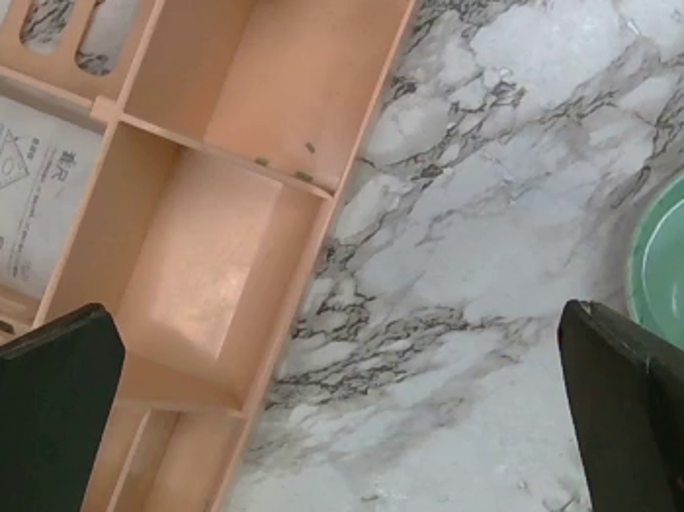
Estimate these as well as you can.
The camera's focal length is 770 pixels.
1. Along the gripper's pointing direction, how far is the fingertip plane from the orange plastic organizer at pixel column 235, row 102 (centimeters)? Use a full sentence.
Counting only the direction the gripper points, the orange plastic organizer at pixel column 235, row 102 is ahead of the jaw tips by 14.6 centimeters.
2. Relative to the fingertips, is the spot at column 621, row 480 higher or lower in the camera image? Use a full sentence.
The spot at column 621, row 480 is lower in the camera image.
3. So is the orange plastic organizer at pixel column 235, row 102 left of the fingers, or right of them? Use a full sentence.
To center on the orange plastic organizer at pixel column 235, row 102, the arm must translate left.
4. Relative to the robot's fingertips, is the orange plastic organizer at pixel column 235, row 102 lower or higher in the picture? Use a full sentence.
In the picture, the orange plastic organizer at pixel column 235, row 102 appears higher than the robot's fingertips.
